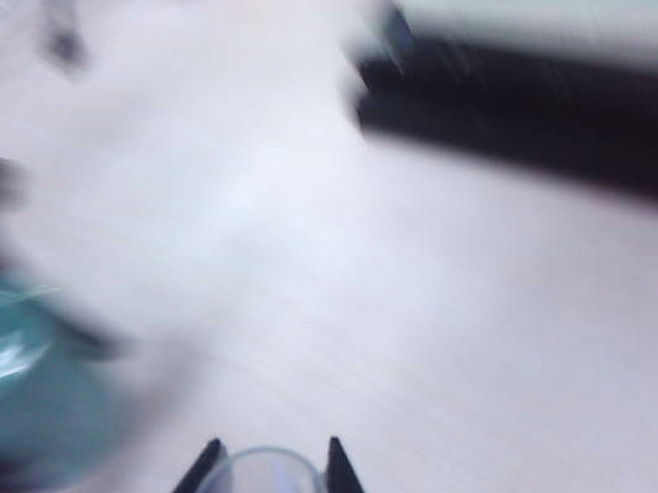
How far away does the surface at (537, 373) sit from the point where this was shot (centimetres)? 19.5
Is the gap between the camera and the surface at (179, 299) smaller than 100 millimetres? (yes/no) no
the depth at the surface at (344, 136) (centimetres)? 28.8
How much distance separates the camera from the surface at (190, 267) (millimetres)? 270
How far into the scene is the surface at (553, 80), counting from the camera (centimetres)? 21.6
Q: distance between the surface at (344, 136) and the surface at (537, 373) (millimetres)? 152
